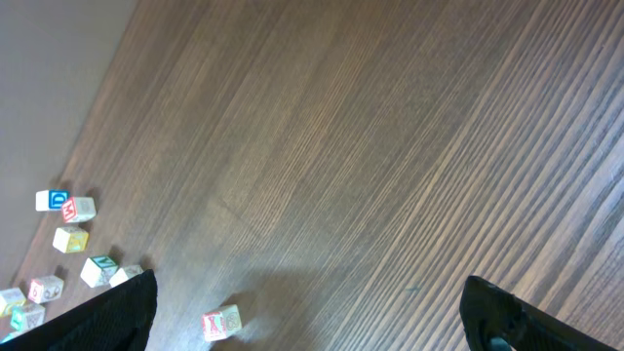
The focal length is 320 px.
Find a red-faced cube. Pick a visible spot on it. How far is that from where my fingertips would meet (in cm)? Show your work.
Where the fingertips would meet: at (308, 290), depth ≈ 9.5 cm
Red-faced cube: at (79, 206), depth ≈ 46.9 cm
Ahead = object depth - fingertip depth = 46.9 - 9.5 = 37.4 cm
Right of the fingertips ≈ -34.3 cm
Down from the fingertips ≈ 1.2 cm
Distance = sqrt(ahead^2 + right^2 + down^2) = sqrt(37.4^2 + (-34.3)^2 + 1.2^2) = 50.8 cm
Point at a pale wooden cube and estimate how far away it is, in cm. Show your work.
Location: (46, 286)
Opposite edges: (45, 277), (45, 301)
Size in pixels = 301 - 277 = 24 px
True size ≈ 3.6 cm
Distance from the camera = focal length * true size / size in pixels = 320 * 3.6 / 24 = 48.0 cm
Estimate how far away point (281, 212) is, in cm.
36.7
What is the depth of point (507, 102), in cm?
29.1
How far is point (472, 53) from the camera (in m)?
0.31
